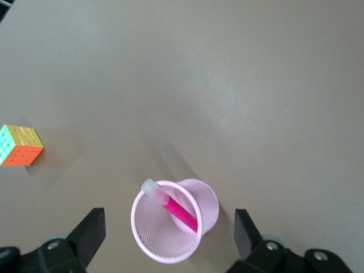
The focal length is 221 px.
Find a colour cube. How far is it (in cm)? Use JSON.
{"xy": [20, 145], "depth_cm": 42.5}
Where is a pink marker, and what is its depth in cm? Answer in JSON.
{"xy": [182, 210], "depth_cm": 27.6}
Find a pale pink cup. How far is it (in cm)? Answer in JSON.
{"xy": [208, 200], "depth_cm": 29.9}
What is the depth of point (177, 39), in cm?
36.8
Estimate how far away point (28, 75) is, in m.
0.514
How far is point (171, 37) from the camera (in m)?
0.373
